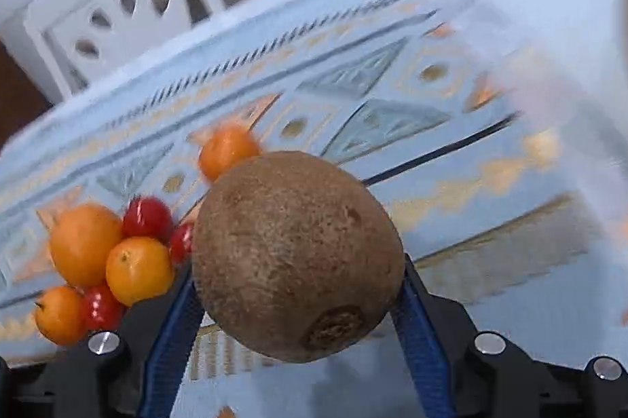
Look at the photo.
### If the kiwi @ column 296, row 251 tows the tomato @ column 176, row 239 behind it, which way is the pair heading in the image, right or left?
Right.

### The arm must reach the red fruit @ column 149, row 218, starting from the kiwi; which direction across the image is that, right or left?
Left.

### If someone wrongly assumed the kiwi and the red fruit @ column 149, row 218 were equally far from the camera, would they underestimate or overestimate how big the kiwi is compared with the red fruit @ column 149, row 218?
Overestimate.

